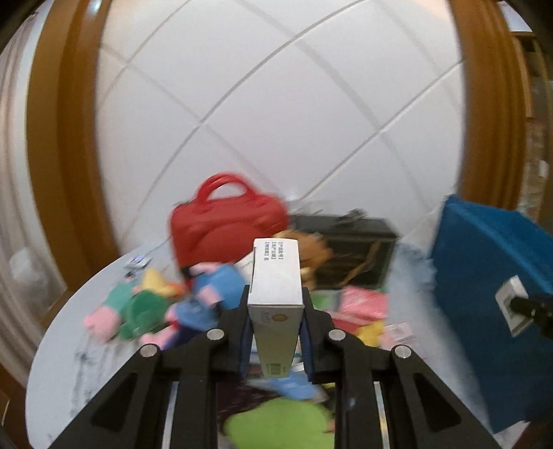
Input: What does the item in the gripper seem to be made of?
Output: Cardboard or paper
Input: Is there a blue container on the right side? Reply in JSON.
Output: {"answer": "yes"}
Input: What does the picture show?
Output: A black gripper holds a narrow white box upright above a pale surface covered with colourful plush toys, bags and other items, with a blue container to the right.
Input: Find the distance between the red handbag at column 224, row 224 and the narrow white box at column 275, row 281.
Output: 38.8 cm
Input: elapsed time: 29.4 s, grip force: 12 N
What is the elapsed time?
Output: 29.4 s
